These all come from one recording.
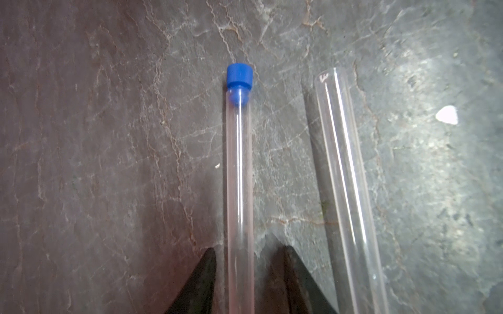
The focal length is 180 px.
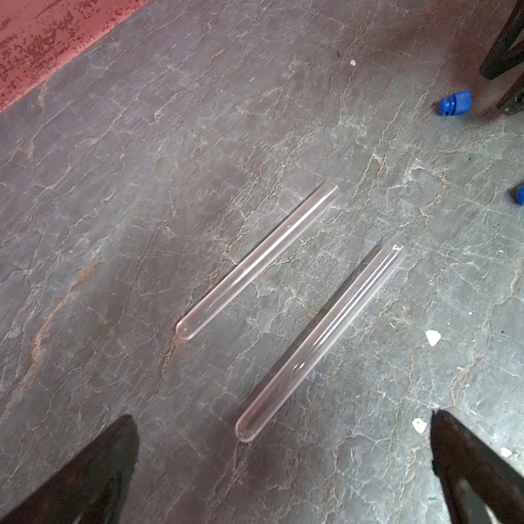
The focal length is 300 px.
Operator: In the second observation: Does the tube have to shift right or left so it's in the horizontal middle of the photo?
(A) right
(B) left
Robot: B
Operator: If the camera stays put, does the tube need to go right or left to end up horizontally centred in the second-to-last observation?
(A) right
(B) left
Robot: B
